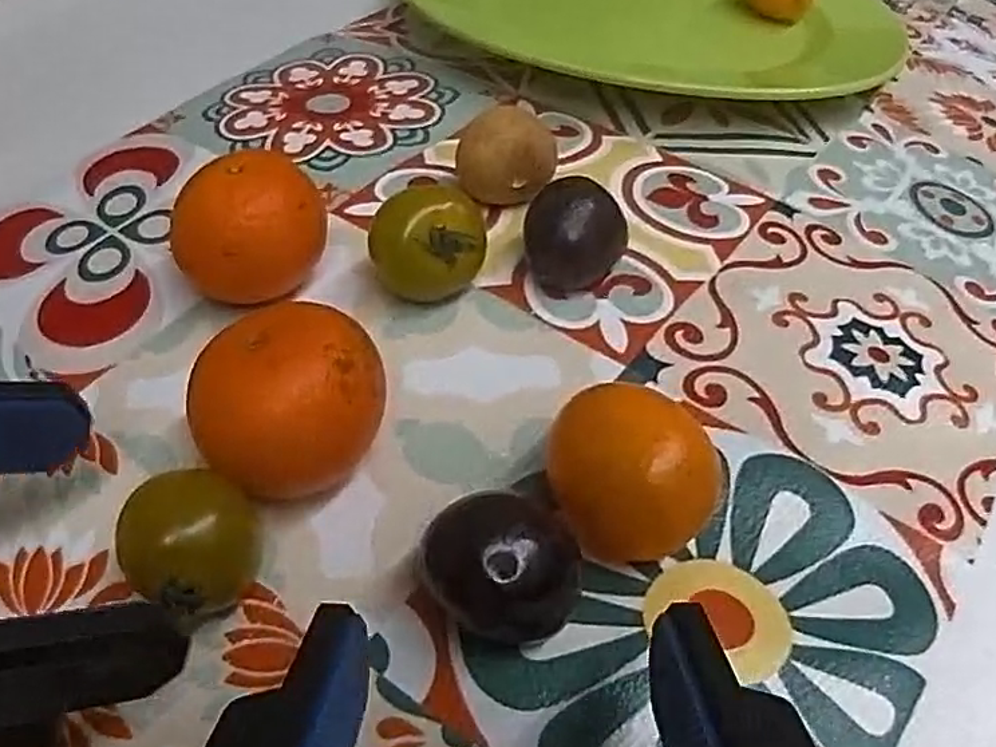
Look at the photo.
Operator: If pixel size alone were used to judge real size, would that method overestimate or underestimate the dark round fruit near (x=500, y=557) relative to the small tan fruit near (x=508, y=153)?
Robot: overestimate
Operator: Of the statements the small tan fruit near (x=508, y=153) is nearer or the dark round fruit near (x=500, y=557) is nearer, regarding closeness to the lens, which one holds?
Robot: the dark round fruit is nearer
